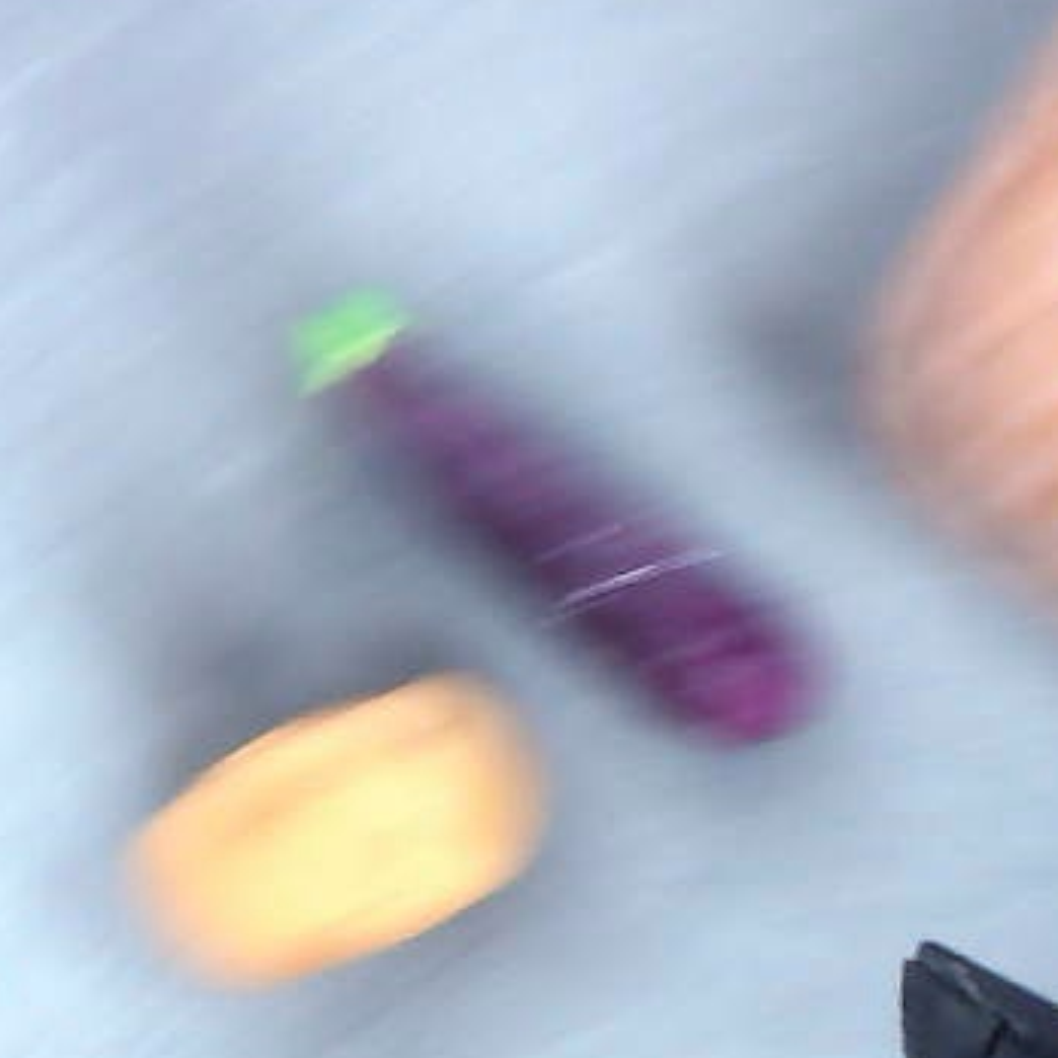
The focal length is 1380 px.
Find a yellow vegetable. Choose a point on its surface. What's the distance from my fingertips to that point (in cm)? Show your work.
Where the fingertips would meet: pixel (442, 995), depth ≈ 13.3 cm
Yellow vegetable: pixel (363, 822), depth ≈ 30.4 cm
Ahead = object depth − fingertip depth = 30.4 − 13.3 = 17.1 cm
Right of the fingertips ≈ -1.7 cm
Down from the fingertips ≈ -0.4 cm
Distance = √(ahead² + right² + down²) = √(17.1² + (-1.7)² + (-0.4)²) = 17.2 cm
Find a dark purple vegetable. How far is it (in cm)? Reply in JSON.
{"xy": [633, 585], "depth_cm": 32.3}
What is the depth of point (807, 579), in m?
0.36
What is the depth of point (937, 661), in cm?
34.5
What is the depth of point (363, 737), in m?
0.32
